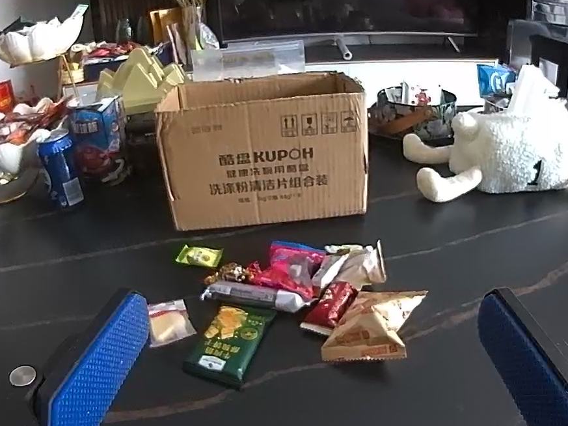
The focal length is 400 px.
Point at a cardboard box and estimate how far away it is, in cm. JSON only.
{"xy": [259, 149], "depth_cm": 42.4}
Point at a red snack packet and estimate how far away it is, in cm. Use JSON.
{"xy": [338, 296], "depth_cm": 33.4}
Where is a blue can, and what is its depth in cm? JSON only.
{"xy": [56, 152], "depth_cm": 47.1}
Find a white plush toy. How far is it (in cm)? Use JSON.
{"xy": [526, 146], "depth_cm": 47.8}
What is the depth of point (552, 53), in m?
1.749
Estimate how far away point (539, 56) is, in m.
1.883
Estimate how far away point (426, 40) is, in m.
1.788
